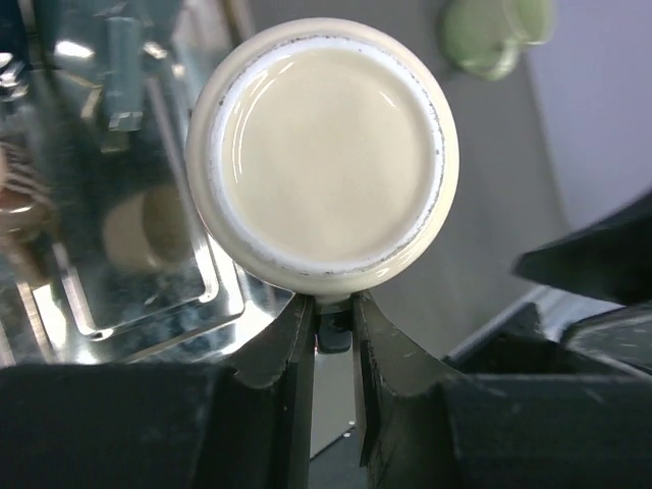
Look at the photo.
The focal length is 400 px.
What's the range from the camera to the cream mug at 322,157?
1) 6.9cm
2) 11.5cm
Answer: 2) 11.5cm
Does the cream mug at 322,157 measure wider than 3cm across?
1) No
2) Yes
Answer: 2) Yes
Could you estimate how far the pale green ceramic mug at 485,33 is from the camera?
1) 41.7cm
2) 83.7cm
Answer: 1) 41.7cm
